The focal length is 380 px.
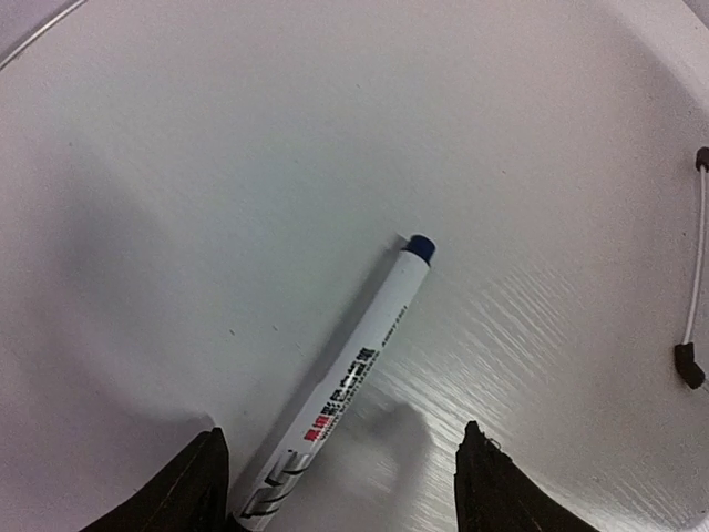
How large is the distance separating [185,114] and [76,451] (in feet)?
0.390

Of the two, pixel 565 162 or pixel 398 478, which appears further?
pixel 565 162

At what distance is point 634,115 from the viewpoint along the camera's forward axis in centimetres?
16.5

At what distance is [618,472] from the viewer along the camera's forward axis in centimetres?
11.1

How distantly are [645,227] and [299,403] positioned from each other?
174 mm

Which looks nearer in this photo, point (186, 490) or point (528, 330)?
point (186, 490)

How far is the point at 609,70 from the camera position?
0.564 feet

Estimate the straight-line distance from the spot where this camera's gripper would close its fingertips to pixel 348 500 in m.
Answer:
0.020

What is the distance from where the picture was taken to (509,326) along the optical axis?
11.8 cm

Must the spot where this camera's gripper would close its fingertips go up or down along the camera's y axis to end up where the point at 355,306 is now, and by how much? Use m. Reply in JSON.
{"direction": "up", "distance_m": 0.038}

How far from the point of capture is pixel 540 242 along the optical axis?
12.9 cm

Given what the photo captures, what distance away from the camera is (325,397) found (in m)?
0.101

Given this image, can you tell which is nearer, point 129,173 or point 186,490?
point 186,490

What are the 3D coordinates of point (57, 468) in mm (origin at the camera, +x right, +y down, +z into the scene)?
(-92, 67, 83)

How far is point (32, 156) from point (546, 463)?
0.727 ft

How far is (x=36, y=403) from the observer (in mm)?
87

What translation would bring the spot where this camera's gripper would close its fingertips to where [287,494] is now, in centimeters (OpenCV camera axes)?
(-1.7, 1.7, 0.1)

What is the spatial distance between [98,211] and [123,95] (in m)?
0.048

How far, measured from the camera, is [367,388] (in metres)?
0.106

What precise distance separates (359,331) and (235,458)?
0.052 m

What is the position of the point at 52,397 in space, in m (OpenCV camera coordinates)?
(-0.093, 0.044, 0.089)

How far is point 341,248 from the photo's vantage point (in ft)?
0.380

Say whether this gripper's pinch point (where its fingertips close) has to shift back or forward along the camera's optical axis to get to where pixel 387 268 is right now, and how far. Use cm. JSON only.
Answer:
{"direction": "forward", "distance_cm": 2.3}

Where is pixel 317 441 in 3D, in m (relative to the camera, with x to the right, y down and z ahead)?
(-0.008, 0.051, 0.097)

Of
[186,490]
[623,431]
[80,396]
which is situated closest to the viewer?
[186,490]

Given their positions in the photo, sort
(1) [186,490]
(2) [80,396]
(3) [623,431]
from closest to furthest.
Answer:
(1) [186,490] < (2) [80,396] < (3) [623,431]

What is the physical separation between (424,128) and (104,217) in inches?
4.61
